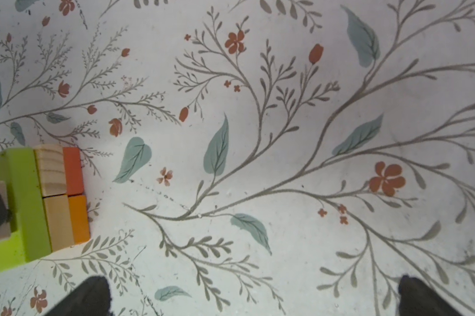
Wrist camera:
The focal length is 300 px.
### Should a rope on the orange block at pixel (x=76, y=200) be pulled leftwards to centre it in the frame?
No

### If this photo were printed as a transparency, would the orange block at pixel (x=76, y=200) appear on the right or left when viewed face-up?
Left

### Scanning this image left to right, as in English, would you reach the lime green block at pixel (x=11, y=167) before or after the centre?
Before

